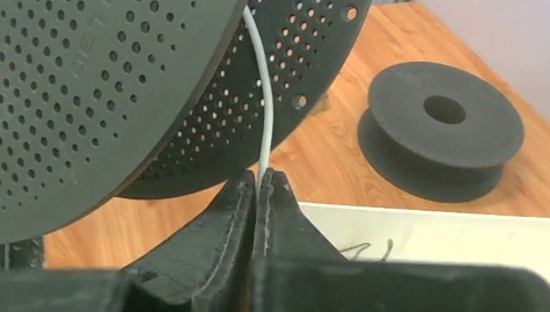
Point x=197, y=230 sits 4 in from the camera.
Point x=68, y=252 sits 20 in from the camera.
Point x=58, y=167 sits 5 in from the camera.
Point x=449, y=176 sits 24 in from the camera.
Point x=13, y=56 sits 5 in from the camera.
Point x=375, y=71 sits 31 in from the camera.
